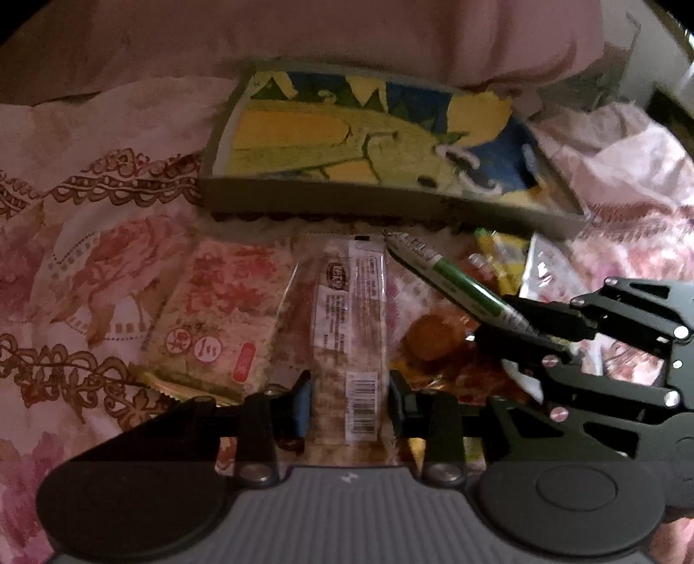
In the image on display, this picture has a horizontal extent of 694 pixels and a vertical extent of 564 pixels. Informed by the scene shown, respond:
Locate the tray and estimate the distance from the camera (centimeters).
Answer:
(330,200), 22.2 centimeters

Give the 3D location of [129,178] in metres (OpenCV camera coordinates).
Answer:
(-0.181, -0.101, 0.203)

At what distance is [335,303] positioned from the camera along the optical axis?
0.571 ft

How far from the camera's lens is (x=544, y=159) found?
1.011 feet

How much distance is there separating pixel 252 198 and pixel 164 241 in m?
0.071

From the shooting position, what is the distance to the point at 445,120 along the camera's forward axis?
360mm

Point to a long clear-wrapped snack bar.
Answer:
(351,321)

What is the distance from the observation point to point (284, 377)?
0.174 meters

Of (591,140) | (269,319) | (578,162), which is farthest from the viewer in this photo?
(591,140)

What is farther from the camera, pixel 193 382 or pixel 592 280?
pixel 592 280

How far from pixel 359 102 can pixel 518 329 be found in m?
0.336

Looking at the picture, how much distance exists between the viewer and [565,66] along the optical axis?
13.94 inches

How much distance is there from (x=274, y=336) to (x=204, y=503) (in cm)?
13.0

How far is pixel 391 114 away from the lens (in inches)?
13.39

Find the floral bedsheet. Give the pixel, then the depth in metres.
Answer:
(87, 260), 0.180 metres

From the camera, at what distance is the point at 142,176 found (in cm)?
20.8

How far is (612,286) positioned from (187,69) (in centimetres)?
55.9

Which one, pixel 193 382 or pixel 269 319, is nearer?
pixel 193 382

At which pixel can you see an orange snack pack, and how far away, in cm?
(434, 347), 18.5 cm

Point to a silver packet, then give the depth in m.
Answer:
[550,273], 0.219 m

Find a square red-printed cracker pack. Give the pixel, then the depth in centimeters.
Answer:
(217,313), 16.8 centimeters

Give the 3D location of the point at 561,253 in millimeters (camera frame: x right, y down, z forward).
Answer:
(192, -45, 248)

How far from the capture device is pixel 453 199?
22.5cm
